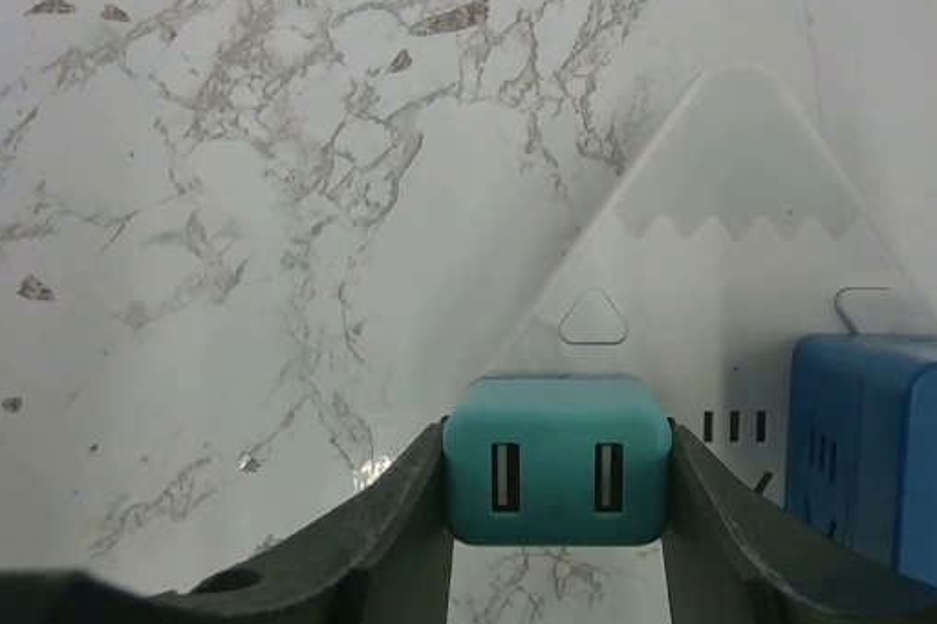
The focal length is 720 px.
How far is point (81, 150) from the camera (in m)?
0.215
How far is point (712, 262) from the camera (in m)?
0.173
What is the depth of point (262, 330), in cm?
20.6
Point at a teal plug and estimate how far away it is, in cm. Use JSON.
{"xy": [559, 462], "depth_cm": 12.5}
